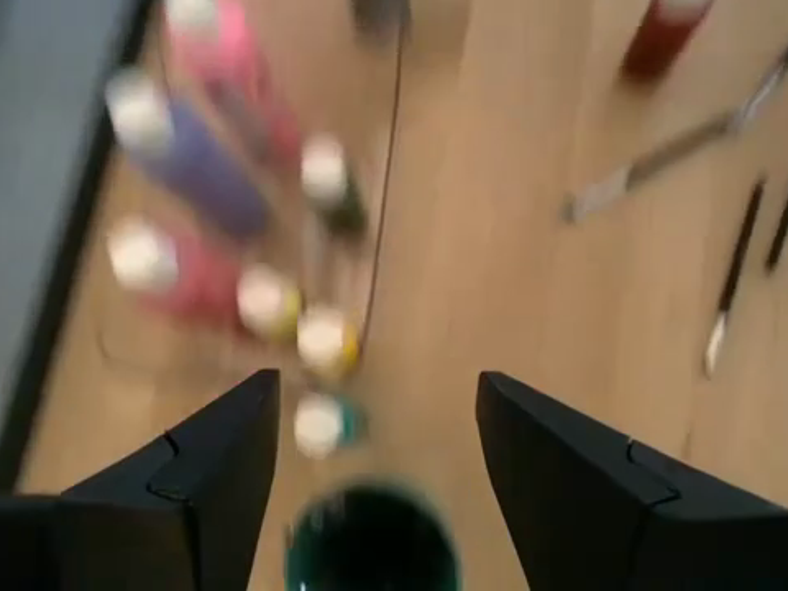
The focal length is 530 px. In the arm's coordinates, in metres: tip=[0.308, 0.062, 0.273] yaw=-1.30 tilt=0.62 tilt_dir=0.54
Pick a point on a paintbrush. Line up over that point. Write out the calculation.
Paintbrush: pixel (726, 301)
Spot straight below the gripper: (420, 424)
Error right in the image ≈ 0.206 m
Error up in the image ≈ 0.077 m
Image right, in the arm's axes = (cos(yaw), sin(yaw)) = (cos(-1.30), sin(-1.30)) = (0.267, -0.964)
Image up, in the arm's axes = (-sin(yaw), cos(yaw)) = (0.964, 0.267)
Move = error right × image right + error up × image up = 0.206 × (0.267, -0.964) + 0.077 × (0.964, 0.267) = (0.129, -0.178) m
Target = tip + move = (0.308, 0.062) + (0.129, -0.178) = (0.437, -0.116) m
Distance to move = √(0.129² + (-0.178)²) = 0.220 m
Lined up already (within 0.02 m)? 0.220 ≥ 0.02, so no
